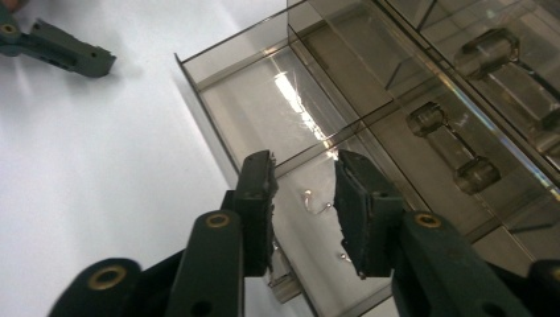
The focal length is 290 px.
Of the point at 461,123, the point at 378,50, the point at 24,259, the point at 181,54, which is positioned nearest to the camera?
the point at 461,123

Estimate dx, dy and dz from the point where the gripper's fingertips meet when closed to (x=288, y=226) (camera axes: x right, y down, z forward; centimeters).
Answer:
(-0.4, 2.8, 3.4)

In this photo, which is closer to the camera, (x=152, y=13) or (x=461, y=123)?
(x=461, y=123)

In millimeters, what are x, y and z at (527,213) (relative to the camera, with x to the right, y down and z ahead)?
(81, 18, 93)

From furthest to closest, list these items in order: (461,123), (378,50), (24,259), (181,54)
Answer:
(181,54) → (24,259) → (378,50) → (461,123)

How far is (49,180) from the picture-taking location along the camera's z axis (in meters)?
0.161

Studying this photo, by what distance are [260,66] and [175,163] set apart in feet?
0.258

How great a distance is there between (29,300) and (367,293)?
163 mm

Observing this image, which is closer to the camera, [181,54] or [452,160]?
[452,160]

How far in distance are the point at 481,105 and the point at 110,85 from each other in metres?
0.197

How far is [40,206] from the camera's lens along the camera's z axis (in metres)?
0.156

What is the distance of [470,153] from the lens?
9.8 cm

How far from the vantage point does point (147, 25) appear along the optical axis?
0.197 metres

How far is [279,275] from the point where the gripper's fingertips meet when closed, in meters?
0.046

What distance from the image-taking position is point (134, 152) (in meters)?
0.165

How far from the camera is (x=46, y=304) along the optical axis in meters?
0.138

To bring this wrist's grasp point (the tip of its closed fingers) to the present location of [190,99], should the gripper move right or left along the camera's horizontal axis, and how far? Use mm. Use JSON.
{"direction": "left", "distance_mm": 63}

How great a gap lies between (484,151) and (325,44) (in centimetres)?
12.0

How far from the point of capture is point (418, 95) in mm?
111

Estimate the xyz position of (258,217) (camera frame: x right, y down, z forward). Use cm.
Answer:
(-0.5, 1.4, 7.0)

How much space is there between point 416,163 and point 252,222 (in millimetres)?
117

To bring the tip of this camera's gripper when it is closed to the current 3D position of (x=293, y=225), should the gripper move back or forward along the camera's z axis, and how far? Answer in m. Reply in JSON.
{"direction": "forward", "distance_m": 0.034}

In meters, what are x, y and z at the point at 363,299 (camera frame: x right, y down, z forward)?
(0.039, 0.066, 0.133)

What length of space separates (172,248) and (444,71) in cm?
14.1

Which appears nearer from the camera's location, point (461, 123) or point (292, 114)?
point (461, 123)

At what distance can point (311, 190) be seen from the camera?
15.2cm

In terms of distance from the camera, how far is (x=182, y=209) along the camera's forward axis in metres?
0.152
